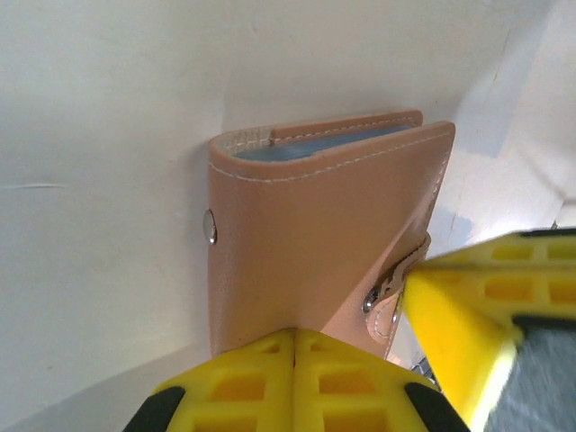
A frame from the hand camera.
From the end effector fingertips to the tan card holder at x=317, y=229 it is 3.8 cm.
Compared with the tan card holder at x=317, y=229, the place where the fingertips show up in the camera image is lower.
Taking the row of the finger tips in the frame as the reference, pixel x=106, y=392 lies below it.
